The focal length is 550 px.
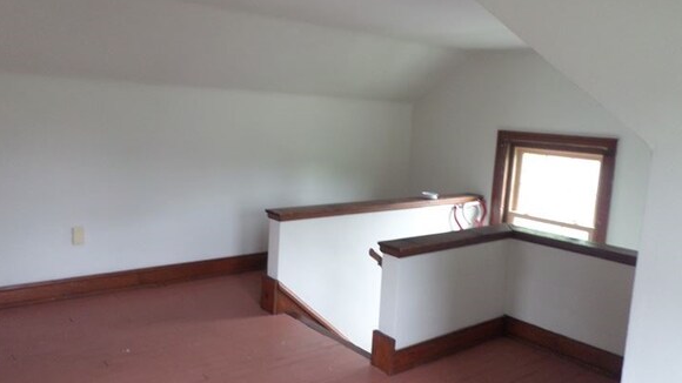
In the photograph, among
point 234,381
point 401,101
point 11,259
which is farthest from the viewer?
point 401,101

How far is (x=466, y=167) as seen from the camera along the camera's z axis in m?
5.68

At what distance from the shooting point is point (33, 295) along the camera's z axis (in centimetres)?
384

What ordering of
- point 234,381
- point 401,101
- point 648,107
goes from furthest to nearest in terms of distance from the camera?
point 401,101, point 234,381, point 648,107

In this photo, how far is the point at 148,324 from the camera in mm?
3615

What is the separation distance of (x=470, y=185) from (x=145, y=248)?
3193mm

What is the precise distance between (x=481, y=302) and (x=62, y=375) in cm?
249

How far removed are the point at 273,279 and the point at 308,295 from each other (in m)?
0.36

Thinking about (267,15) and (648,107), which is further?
(267,15)

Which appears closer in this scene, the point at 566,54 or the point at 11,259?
the point at 566,54

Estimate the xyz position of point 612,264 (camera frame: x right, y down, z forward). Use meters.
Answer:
(1.59, 0.43, 3.26)

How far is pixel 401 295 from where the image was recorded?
3.13 metres

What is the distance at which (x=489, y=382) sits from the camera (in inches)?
121

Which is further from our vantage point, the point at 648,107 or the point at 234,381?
the point at 234,381

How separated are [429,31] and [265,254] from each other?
7.86ft

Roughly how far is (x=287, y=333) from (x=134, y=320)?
40.8 inches

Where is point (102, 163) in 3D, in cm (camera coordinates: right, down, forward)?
(-176, -20, 407)

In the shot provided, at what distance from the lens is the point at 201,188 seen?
15.1 ft

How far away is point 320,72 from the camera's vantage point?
15.9ft

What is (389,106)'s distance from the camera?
5.90 meters

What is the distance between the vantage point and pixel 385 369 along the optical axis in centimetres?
314

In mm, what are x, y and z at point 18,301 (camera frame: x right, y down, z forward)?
(-2226, 758, 3782)

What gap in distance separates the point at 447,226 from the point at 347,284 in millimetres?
1400
